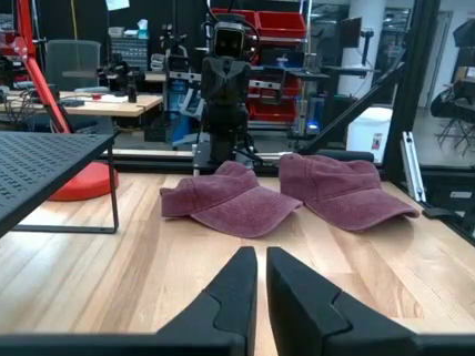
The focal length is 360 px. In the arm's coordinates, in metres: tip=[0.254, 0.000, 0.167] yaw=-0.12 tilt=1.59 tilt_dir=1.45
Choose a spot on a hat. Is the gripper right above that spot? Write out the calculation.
Hat: pixel (223, 199)
Where the gripper would land: below the picture
Offset right in the picture ≈ -0.015 m
Offset up in the picture ≈ 0.409 m
Picture right, in the arm's axes = (cos(yaw), sin(yaw)) = (cos(-0.12), sin(-0.12)) = (0.993, -0.120)
Picture up, in the arm's axes = (-sin(yaw), cos(yaw)) = (0.120, 0.993)
Move = offset right * picture right + offset up * picture up = -0.015 * (0.993, -0.120) + 0.409 * (0.120, 0.993) = (0.034, 0.408) m
New position = tip + move = (0.254, 0.000) + (0.034, 0.408) = (0.288, 0.408) m
Length of the move = sqrt(0.034^2 + 0.408^2) = 0.409 m
Lined up (within 0.02 m)? 0.409 >= 0.02, so no
